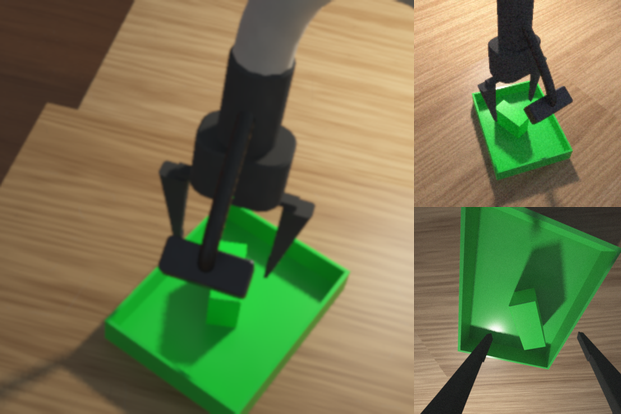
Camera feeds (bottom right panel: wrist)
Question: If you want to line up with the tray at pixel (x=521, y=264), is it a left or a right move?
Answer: left

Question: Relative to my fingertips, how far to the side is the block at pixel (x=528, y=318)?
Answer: left 0.7 centimeters

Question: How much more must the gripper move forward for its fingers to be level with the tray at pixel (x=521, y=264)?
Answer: 7.3 centimeters

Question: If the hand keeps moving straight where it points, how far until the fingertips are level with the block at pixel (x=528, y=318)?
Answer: 2.6 centimeters

